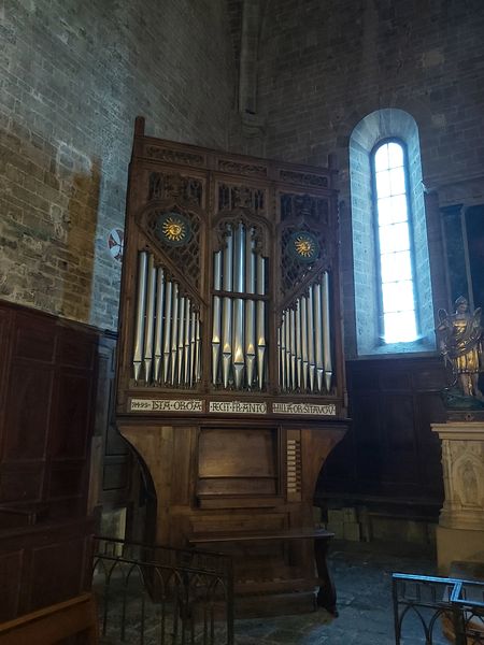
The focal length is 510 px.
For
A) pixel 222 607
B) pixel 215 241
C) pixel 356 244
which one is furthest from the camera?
pixel 356 244

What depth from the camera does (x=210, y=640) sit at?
4.01 metres

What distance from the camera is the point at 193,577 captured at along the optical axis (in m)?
4.43

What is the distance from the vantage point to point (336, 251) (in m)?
6.08

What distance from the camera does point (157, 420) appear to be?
4.99 m

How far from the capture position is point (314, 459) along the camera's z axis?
17.8ft

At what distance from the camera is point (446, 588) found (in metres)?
4.24

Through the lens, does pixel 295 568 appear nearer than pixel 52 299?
Yes

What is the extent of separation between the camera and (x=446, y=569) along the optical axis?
5.48 m

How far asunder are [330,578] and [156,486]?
1866mm

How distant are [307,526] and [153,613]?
66.2 inches

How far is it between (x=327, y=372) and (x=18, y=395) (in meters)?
3.48

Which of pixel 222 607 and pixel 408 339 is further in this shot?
pixel 408 339

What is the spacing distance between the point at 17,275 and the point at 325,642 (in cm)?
494

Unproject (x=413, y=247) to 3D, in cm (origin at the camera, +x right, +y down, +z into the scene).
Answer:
(314, -137, 938)

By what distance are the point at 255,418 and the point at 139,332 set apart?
147cm

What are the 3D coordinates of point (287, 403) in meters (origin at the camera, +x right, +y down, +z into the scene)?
(0.48, 0.86, 5.39)

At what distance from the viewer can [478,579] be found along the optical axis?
4473mm

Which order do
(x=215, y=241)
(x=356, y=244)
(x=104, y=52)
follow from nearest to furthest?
1. (x=215, y=241)
2. (x=104, y=52)
3. (x=356, y=244)

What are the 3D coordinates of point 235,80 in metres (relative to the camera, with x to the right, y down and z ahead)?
(-0.15, -5.19, 10.96)

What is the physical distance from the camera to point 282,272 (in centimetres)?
582

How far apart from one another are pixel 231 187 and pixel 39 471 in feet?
13.0
